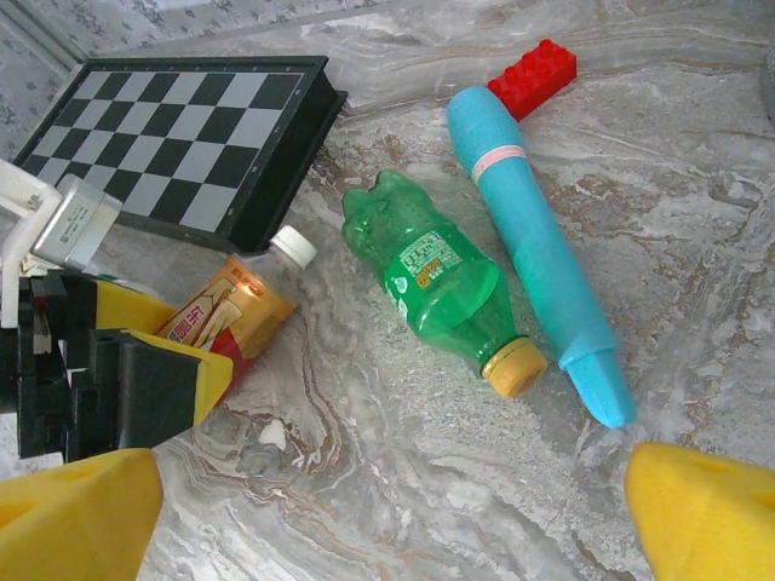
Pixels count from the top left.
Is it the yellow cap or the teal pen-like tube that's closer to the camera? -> the yellow cap
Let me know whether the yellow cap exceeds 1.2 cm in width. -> yes
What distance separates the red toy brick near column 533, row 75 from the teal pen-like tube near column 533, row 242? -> about 14.7 cm
